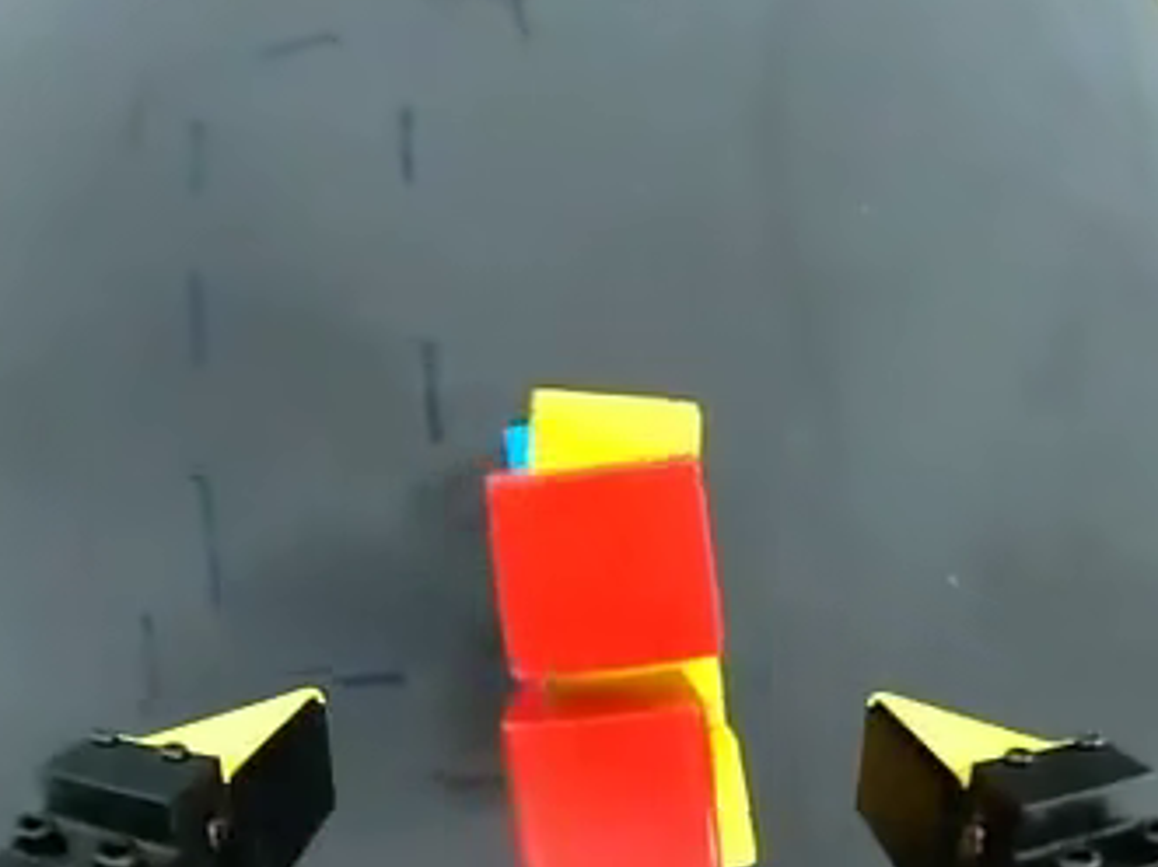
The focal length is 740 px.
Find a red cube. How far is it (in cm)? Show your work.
Location: (606, 585)
Endpoints: (494, 578), (713, 558)
Size in the image = √((713 - 494)² + (578 - 558)²) = 220 px
True size ≈ 3.1 cm
Depth = focal length × true size / size in the image = 740 × 3.1 / 220 = 10.4 cm
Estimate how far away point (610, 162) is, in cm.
23.7
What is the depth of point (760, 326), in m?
0.229
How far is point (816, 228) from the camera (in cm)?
23.4
